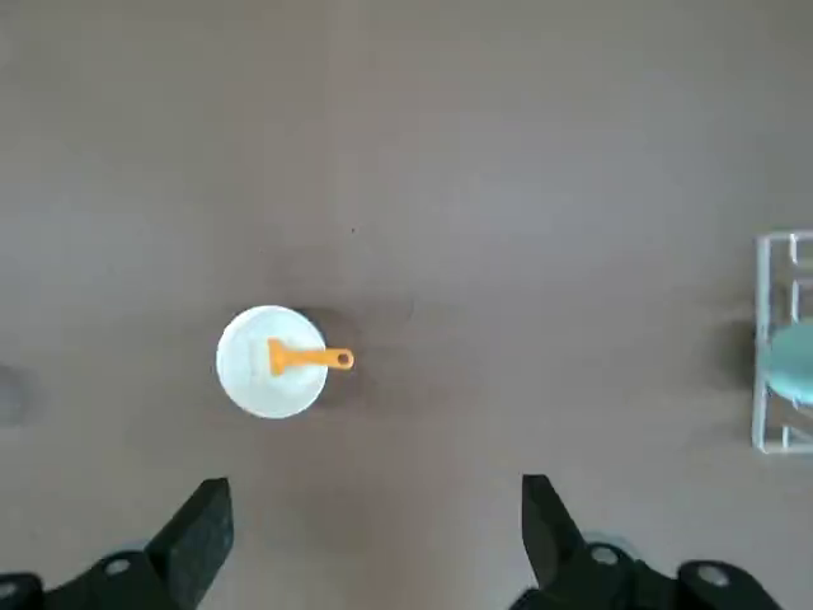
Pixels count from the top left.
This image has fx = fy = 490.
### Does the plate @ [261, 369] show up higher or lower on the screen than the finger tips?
higher

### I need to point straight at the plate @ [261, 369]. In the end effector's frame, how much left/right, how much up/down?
left: 15.8 cm, then down: 6.1 cm

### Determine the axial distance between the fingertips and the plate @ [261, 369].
roughly 39.1 cm

